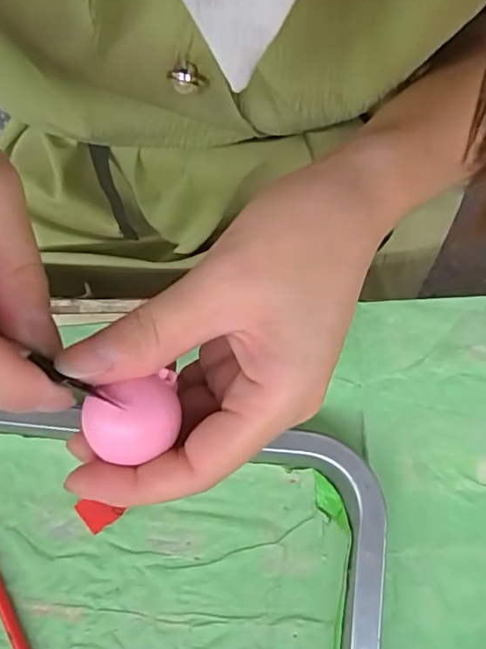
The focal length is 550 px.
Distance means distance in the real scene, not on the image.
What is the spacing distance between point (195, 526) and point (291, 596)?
0.055 metres

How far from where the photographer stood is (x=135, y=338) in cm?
15.5

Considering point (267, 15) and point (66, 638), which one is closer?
point (267, 15)

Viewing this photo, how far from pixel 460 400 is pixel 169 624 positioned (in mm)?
174

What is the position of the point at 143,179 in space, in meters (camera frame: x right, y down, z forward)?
(-0.066, -0.095, 0.374)

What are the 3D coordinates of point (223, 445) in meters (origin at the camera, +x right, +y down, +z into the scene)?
(-0.006, 0.034, 0.155)

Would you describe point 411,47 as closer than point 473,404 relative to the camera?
Yes

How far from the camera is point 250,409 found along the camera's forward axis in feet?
0.509

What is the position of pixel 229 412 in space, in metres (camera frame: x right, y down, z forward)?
(-0.004, 0.026, 0.158)

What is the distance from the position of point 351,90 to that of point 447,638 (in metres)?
0.242

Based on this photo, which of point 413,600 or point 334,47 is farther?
point 413,600

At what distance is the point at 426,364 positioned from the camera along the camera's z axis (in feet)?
0.912

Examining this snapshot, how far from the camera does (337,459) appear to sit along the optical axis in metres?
0.244

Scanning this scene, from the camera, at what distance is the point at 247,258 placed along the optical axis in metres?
0.155

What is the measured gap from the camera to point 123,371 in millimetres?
156

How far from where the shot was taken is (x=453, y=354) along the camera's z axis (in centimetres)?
27.8

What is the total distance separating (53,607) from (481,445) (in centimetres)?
21.7

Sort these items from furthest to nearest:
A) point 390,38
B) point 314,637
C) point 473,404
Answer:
point 473,404 > point 314,637 > point 390,38

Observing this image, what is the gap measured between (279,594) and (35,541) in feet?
0.388

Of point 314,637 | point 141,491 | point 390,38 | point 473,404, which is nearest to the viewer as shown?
point 141,491

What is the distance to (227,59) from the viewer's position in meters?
0.180

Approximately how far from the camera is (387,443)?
26.5 cm

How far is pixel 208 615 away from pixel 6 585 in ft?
0.315
